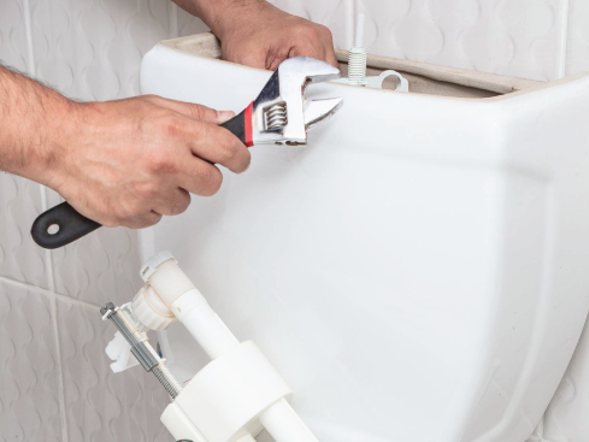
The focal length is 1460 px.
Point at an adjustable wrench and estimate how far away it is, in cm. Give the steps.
Location: (249, 127)
Endpoints: (35, 240), (339, 76)
Span in the image = sqrt((339 - 35)**2 + (240 - 76)**2) = 345 px
Real span ~ 22.3 cm
Depth = focal length * real span / span in the image = 1460 * 22.3 / 345 = 94.4 cm
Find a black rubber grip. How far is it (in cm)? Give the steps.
Location: (83, 224)
Endpoints: (35, 241), (247, 123)
Span in the image = sqrt((247 - 35)**2 + (241 - 123)**2) = 243 px
Real span ~ 16.5 cm
Depth = focal length * real span / span in the image = 1460 * 16.5 / 243 = 99.1 cm
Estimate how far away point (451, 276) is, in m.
0.944
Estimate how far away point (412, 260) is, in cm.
95.3
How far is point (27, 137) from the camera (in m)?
0.964
